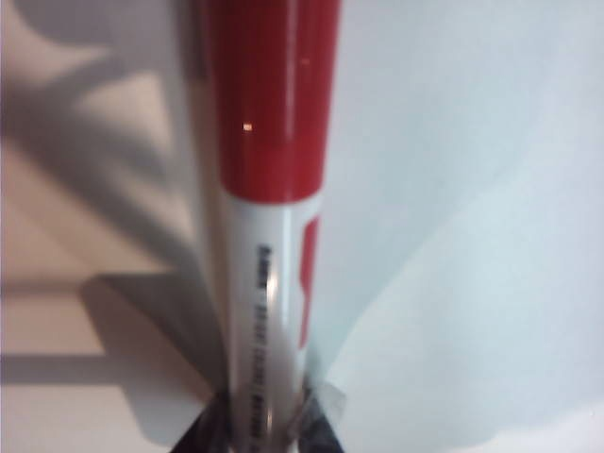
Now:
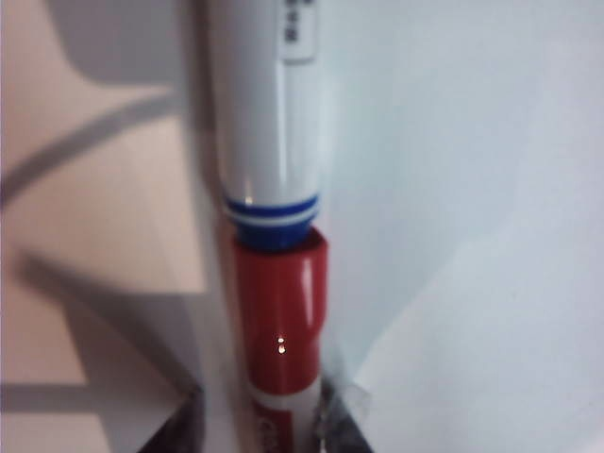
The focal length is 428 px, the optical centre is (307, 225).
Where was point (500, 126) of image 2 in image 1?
out of view
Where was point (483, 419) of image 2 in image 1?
[357, 247]
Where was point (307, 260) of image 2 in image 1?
moved
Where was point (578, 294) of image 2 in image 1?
[468, 36]
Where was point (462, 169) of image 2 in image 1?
out of view
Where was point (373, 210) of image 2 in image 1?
out of view
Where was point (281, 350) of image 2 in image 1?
moved
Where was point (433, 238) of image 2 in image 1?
out of view
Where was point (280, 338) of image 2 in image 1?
moved
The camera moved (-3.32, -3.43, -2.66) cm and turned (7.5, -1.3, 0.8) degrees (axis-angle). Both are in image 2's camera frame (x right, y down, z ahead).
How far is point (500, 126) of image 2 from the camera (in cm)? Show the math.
In image 1: out of view, so can't triangulate
Depth by eye: about 7.5 cm
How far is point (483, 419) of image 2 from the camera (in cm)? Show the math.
In image 1: (357, 247)
Lens distortion: small
With the camera's turn undone = (357, 247) rotated by (-7.5, 1.3, -0.8) degrees = (368, 303)
Disparity in y = 303 - 419 = -116 px
Pixels from centre = 303 - 225 = 78 px
Depth = (focal length * move down - pixels from centre * move ahead) / disparity = (428 * (-3.43) - 78 * (-2.66)) / (-116) = (-1468.04 - (-207.48)) / (-116) = -1260.56 / (-116) = 10.9 cm
